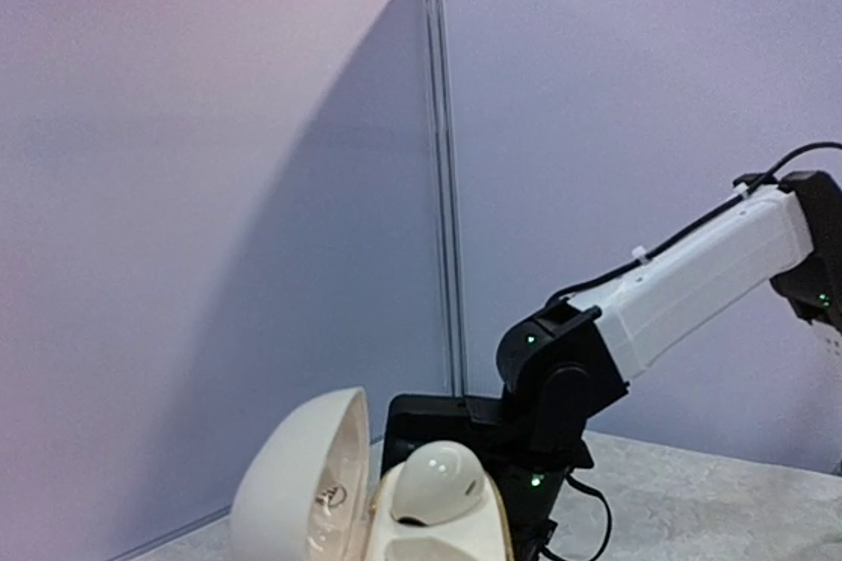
The width of the pale earbud seen at x=440, y=484 is 1.5 centimetres.
The direct distance between the pale earbud seen at x=440, y=484 and the white lid seen at x=300, y=502 works out to 2.3 centimetres.
